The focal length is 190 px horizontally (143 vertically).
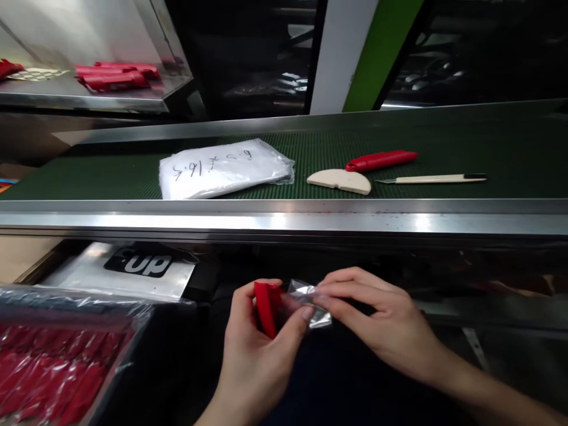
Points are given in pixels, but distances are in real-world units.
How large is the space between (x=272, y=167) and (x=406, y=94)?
84.9 centimetres

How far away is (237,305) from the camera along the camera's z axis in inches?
6.94

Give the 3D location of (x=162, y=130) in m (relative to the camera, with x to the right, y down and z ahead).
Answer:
(-0.317, -0.287, 0.502)

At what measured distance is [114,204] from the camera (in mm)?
298

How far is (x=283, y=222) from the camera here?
0.275m

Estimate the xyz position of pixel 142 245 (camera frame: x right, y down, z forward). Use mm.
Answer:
(-403, 122, 543)

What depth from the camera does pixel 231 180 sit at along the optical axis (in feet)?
1.042

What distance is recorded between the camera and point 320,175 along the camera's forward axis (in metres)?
0.316

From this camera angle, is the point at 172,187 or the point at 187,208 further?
the point at 172,187

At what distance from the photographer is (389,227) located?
0.245 meters

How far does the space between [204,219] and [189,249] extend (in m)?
0.164

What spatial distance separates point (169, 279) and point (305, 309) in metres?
0.453

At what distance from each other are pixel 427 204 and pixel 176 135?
23.22 inches

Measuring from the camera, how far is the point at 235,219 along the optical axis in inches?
11.12

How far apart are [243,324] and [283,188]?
0.818ft

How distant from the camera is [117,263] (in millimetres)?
511

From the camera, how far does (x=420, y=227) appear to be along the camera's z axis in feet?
0.778

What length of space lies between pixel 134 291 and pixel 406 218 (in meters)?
0.607

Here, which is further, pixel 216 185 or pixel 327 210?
pixel 216 185

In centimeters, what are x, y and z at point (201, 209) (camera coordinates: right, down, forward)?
(-12.7, -0.8, 29.3)
